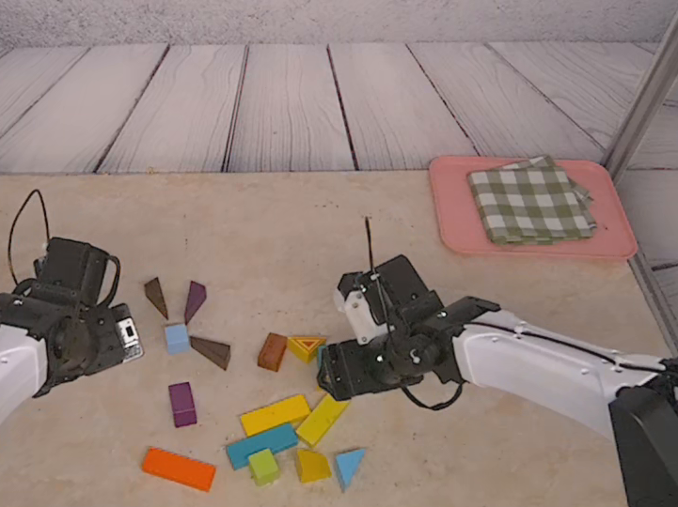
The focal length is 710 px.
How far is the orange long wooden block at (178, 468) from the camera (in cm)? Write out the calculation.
Endpoints: (143, 458), (212, 479)
Physical span ≈ 9.3 cm
Span in pixels = sqrt((212 - 143)^2 + (479 - 458)^2) = 72 px
Distance = focal length * physical span / span in pixels = 710 * 9.3 / 72 = 91.7 cm
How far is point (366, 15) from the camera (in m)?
1.044
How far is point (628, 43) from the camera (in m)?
1.079
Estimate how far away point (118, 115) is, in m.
1.184
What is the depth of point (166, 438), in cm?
93.2
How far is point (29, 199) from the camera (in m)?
0.755
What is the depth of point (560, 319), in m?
1.049
